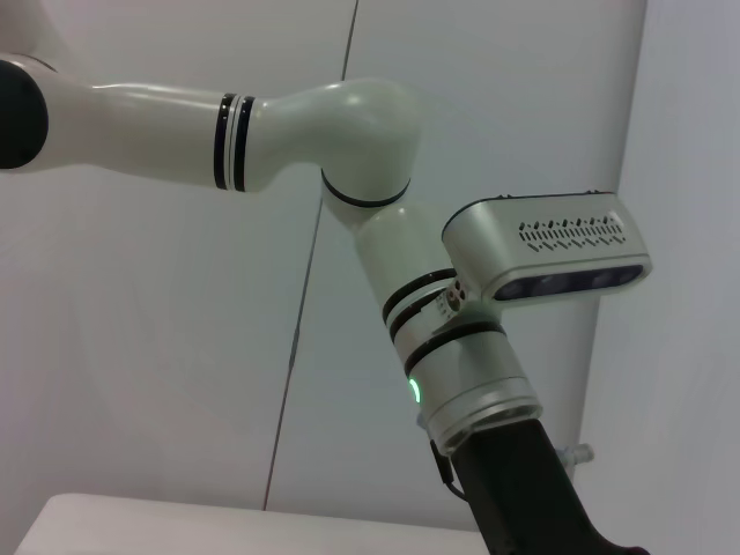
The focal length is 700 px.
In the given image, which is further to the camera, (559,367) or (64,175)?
(559,367)

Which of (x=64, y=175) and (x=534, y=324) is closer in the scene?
(x=64, y=175)

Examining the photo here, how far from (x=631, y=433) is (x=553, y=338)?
0.442 ft

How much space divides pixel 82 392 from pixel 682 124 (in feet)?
2.16

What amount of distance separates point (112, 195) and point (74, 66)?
125 mm

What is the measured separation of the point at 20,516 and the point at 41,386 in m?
0.12

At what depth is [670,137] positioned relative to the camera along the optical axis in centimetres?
74.5

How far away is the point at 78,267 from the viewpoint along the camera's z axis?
2.200 ft

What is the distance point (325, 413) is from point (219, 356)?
12.6 cm

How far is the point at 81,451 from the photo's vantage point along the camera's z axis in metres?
0.68

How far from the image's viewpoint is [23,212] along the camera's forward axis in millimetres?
657

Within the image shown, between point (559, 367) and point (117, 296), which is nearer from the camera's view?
point (117, 296)

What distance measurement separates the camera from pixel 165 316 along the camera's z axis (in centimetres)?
69.2

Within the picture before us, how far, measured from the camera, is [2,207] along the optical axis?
653 mm

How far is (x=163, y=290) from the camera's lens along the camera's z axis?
691 mm

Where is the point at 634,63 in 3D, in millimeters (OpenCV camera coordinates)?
(295, -250, 813)

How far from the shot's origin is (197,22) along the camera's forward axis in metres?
0.69

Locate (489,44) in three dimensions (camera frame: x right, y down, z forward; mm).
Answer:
(122, -257, 769)

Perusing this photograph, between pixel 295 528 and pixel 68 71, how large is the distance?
19.16 inches

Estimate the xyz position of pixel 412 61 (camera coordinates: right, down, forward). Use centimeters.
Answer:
(3.7, -23.2, 74.8)

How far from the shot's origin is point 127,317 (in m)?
0.68
